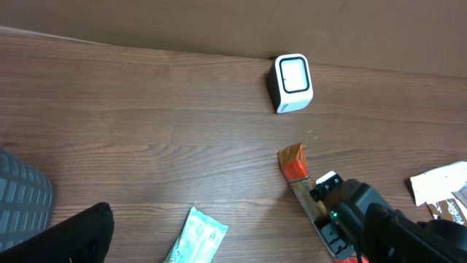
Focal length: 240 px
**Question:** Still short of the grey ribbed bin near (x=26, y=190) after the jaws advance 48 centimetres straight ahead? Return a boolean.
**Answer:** false

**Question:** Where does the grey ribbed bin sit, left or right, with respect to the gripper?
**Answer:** Easy: left.

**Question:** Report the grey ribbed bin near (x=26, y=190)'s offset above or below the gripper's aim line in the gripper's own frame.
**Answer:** Shift 15.5 centimetres down.

